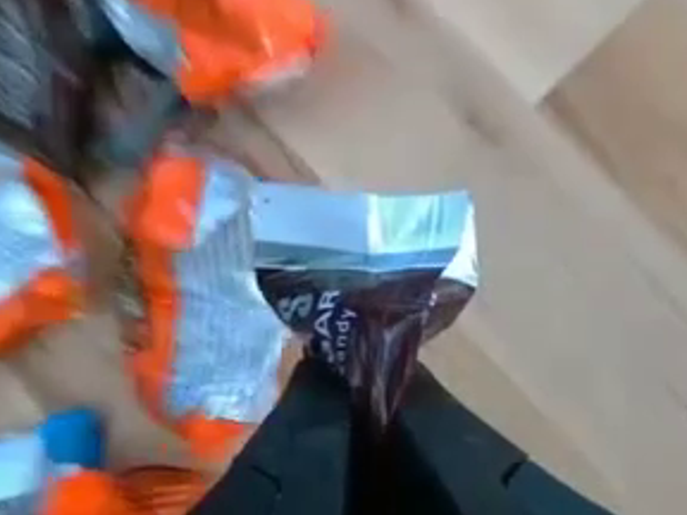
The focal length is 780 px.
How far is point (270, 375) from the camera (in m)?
0.165
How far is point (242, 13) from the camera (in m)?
0.154
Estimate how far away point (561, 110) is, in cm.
16.7
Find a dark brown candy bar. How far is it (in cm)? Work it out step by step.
Position in the image: (363, 253)
Endpoints: (358, 400), (367, 193)
Span in the image = sqrt((367 - 358)^2 + (400 - 193)^2) = 207 px
Physical span ≈ 2.5 cm
Depth = focal length * physical span / span in the image = 780 * 2.5 / 207 = 9.4 cm
